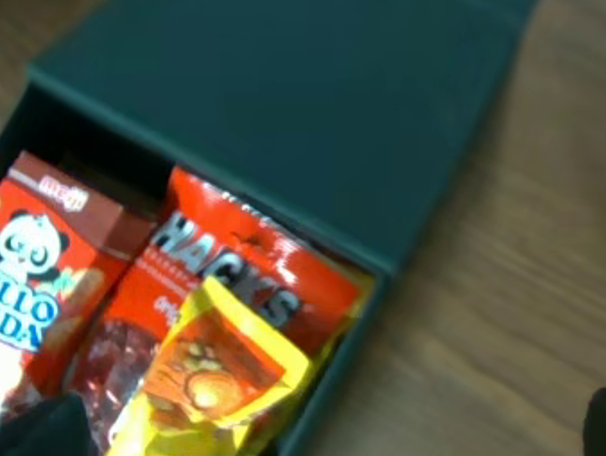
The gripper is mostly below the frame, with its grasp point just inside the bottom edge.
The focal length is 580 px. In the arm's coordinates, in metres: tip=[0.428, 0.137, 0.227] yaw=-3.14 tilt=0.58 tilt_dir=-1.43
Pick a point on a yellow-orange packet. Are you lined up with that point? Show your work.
Yellow-orange packet: at (228, 368)
Where the gripper would land: (365, 346)
Gap right in the picture ≈ -0.055 m
Gap up in the picture ≈ -0.005 m
Picture right, in the arm's axes = (cos(yaw), sin(yaw)) = (cos(-3.14), sin(-3.14)) = (-1.000, -0.002)
Picture up, in the arm's axes = (-sin(yaw), cos(yaw)) = (0.002, -1.000)
Move = gap right · picture right + gap up · picture up = -0.055 · (-1.000, -0.002) + (-0.005) · (0.002, -1.000) = (0.055, 0.005) m
Target = tip + move = (0.428, 0.137) + (0.055, 0.005) = (0.483, 0.142) m
Length of the move = √(0.055² + 0.005²) = 0.055 m
Lined up (within 0.02 m)? 0.055 ≥ 0.02, so no
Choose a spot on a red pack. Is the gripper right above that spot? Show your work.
Red pack: at (52, 243)
Where the gripper would land: (365, 346)
Gap right in the picture ≈ -0.142 m
Gap up in the picture ≈ 0.049 m
Picture right, in the arm's axes = (cos(yaw), sin(yaw)) = (cos(-3.14), sin(-3.14)) = (-1.000, -0.002)
Picture up, in the arm's axes = (-sin(yaw), cos(yaw)) = (0.002, -1.000)
Move = gap right · picture right + gap up · picture up = -0.142 · (-1.000, -0.002) + 0.049 · (0.002, -1.000) = (0.142, -0.049) m
Target = tip + move = (0.428, 0.137) + (0.142, -0.049) = (0.570, 0.088) m
Length of the move = √(0.142² + (-0.049)²) = 0.150 m
Lined up (within 0.02 m)? 0.150 ≥ 0.02, so no
